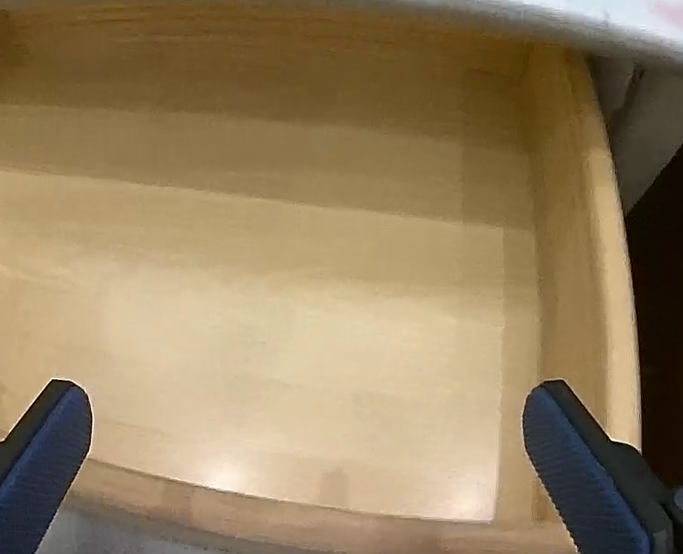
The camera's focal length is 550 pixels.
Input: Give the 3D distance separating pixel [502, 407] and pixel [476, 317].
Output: 4.9 cm.
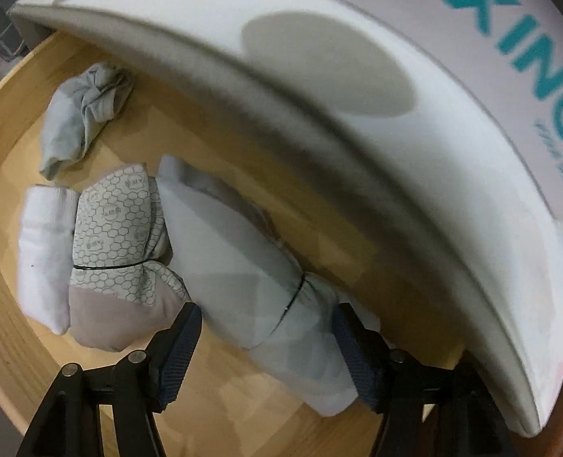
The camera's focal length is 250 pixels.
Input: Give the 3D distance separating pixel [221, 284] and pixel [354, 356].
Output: 6.7 cm.
